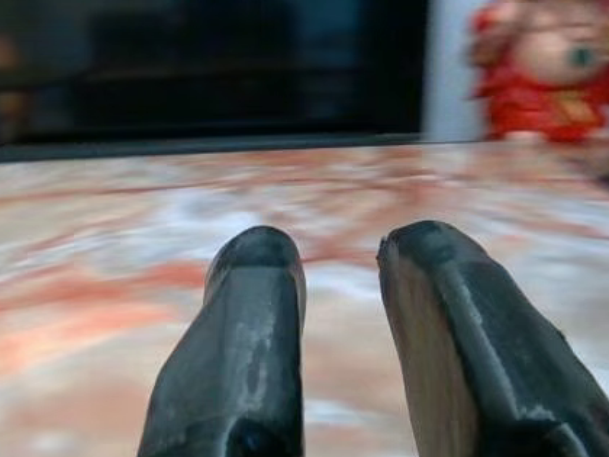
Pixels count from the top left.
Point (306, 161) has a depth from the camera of 31.9 in.
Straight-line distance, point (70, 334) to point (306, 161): 19.6 in.
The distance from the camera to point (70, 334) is 14.4 in.
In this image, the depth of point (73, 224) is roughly 22.0 in.
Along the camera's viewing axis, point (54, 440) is 10.8 in out.
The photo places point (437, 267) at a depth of 3.1 in.
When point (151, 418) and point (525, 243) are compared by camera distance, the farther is point (525, 243).
